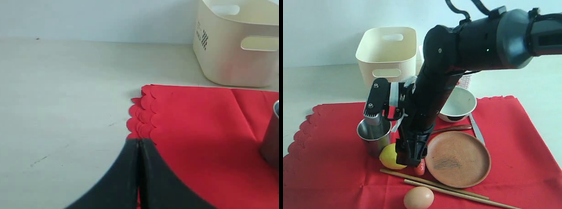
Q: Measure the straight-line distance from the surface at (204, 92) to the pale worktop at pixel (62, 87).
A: 29.0 cm.
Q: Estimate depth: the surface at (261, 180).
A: 29.9 cm.
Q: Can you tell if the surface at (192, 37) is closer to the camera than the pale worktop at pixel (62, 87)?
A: Nope.
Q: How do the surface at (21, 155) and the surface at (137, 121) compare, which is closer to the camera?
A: The surface at (21, 155).
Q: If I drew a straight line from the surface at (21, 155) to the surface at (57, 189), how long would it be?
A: 8.3 cm.
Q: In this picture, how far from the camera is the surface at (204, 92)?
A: 45.2 cm.
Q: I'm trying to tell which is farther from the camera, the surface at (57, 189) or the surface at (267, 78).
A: The surface at (267, 78).
